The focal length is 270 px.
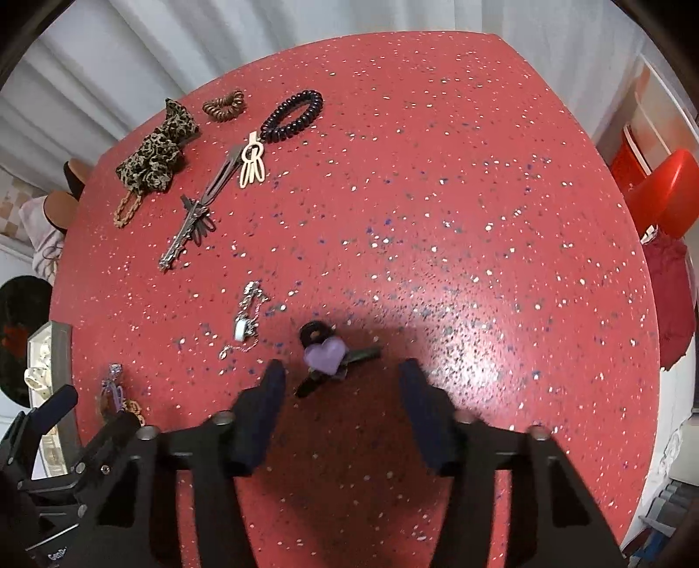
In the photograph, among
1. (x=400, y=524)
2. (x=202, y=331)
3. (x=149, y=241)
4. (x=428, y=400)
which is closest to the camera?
(x=428, y=400)

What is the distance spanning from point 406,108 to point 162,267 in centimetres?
23.3

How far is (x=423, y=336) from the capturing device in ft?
0.445

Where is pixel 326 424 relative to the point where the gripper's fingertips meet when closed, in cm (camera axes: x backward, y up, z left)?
(-0.6, -3.1, 1.0)

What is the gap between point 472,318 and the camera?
132 millimetres

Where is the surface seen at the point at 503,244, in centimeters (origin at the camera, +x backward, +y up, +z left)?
(-13.7, 3.2, -9.5)

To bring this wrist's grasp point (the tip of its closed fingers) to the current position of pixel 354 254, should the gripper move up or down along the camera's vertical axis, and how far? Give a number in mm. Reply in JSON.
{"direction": "up", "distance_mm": 62}

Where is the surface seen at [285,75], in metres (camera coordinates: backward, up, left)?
(-0.217, 0.247, 0.063)

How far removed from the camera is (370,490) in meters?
0.122

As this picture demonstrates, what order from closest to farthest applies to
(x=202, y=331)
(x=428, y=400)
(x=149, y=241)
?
(x=428, y=400), (x=202, y=331), (x=149, y=241)

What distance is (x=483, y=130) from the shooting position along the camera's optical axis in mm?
156

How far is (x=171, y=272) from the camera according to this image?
18.1 cm

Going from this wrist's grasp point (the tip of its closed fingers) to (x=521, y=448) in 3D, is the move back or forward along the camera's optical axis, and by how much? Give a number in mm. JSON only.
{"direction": "back", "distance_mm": 67}

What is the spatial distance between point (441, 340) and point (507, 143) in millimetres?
158

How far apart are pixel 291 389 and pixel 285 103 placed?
226 millimetres

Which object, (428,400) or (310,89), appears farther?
(310,89)

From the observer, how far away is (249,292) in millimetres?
159

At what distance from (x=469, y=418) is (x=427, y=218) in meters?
0.115

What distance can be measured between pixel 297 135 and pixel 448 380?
204 mm

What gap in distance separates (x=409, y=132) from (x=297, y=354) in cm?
17.1

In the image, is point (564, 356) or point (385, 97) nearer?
point (564, 356)

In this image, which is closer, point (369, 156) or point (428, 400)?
point (428, 400)

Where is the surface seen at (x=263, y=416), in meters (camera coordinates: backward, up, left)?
(-0.082, -0.039, 0.027)

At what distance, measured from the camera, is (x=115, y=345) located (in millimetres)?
183

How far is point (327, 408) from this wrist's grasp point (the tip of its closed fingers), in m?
0.026

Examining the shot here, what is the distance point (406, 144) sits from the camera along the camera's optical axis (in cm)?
16.4

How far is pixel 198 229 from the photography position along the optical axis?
181 mm
